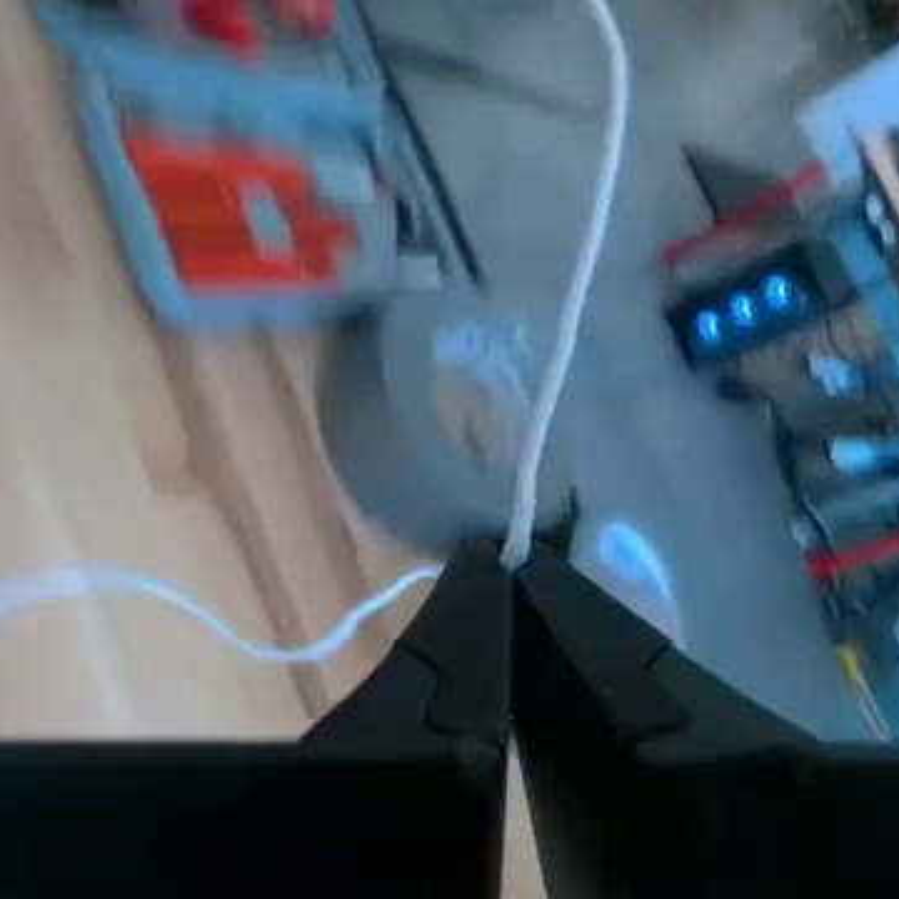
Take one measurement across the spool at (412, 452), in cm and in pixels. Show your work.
Physical size: about 11.9 cm
Edge pixels: (392, 536), (450, 299)
Apparent size = sqrt((450 - 392)^2 + (536 - 299)^2) = 244 px
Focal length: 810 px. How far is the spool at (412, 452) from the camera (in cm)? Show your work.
Distance from the camera = focal length * physical size / apparent size = 810 * 11.9 / 244 = 39.5 cm
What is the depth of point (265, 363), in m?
0.36
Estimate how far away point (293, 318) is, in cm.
38.2
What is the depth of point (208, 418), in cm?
33.2
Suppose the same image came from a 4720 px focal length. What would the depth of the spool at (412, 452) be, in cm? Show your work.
Distance from the camera = focal length * physical size / apparent size = 4720 * 11.9 / 244 = 230.2 cm
